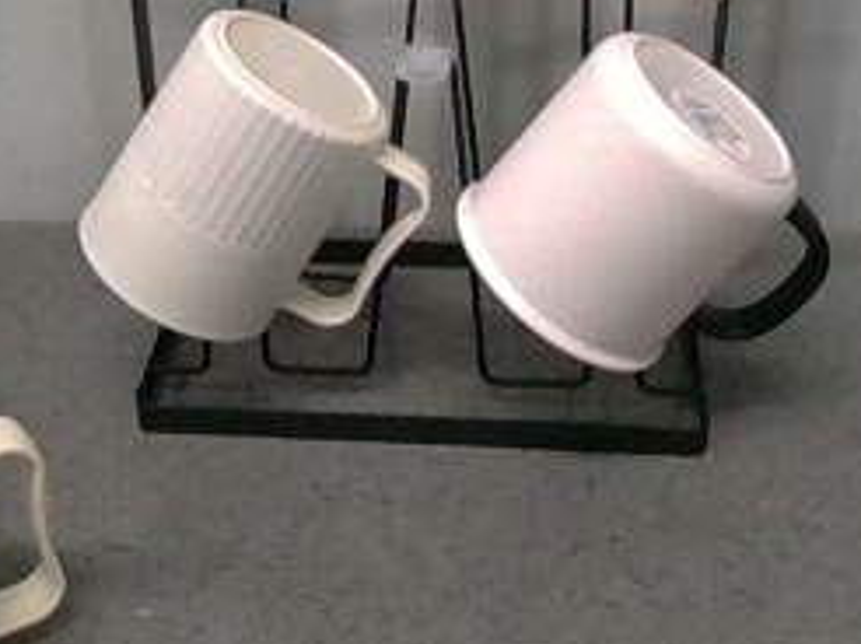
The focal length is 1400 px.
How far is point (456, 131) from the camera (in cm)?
53.7
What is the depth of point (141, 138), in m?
0.501
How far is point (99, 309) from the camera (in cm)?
63.4
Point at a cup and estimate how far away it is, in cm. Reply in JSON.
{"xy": [250, 152], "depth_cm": 47.2}
